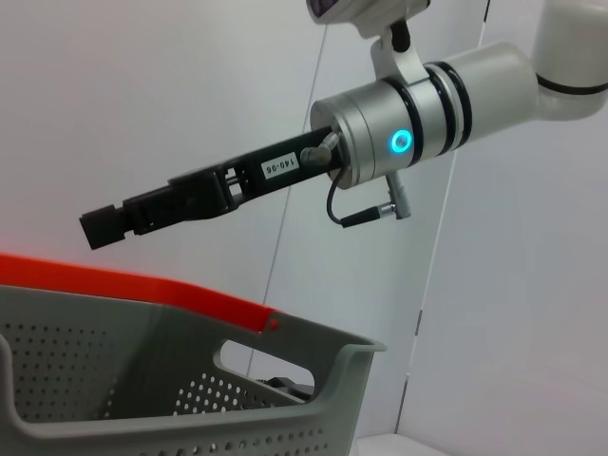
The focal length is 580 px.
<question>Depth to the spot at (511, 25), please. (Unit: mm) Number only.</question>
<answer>993</answer>
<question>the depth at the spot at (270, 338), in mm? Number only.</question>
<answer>490</answer>
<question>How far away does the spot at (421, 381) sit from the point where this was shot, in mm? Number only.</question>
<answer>969</answer>
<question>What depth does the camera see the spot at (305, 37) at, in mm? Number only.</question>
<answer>672</answer>
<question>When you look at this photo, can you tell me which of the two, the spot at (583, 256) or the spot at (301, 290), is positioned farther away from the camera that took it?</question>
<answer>spot at (583, 256)</answer>
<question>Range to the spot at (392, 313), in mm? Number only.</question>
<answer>916</answer>
